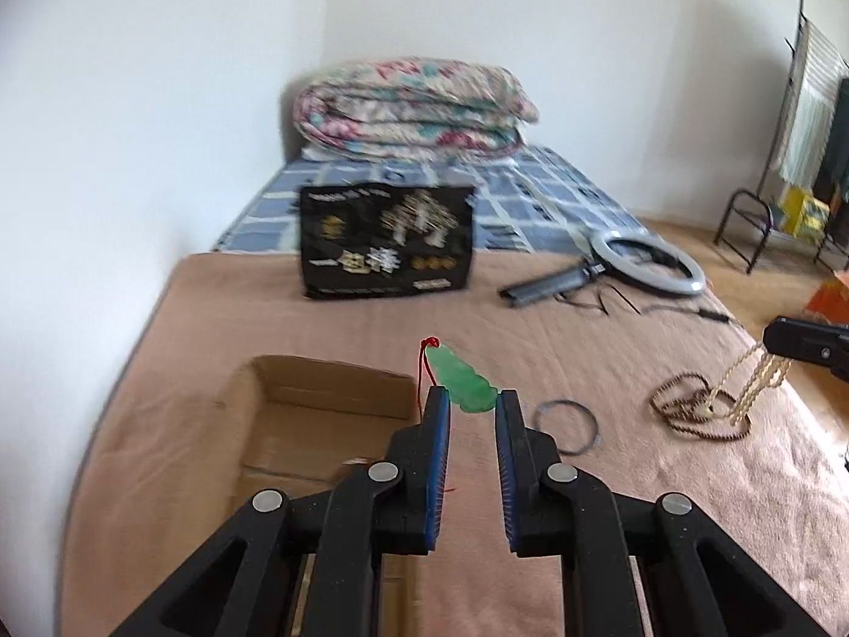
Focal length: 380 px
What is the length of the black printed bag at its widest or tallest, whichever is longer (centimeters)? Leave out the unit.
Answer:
22.6
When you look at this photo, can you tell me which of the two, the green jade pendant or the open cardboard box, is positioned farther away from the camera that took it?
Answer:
open cardboard box
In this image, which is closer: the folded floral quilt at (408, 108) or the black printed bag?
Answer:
black printed bag
